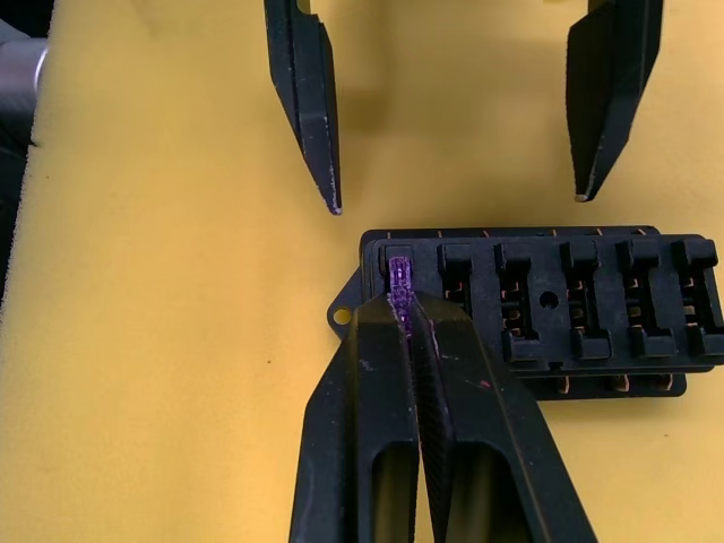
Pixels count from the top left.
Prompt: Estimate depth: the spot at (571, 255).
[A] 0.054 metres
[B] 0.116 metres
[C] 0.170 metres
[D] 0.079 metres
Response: B

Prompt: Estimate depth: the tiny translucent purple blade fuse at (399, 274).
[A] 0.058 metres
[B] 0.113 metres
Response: B

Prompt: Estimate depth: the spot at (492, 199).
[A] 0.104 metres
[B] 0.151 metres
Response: B

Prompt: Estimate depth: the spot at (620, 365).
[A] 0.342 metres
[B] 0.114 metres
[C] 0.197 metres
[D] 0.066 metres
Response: B

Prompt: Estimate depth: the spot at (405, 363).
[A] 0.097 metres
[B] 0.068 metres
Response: B

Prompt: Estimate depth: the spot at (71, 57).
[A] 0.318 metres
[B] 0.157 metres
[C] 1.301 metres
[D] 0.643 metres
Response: B

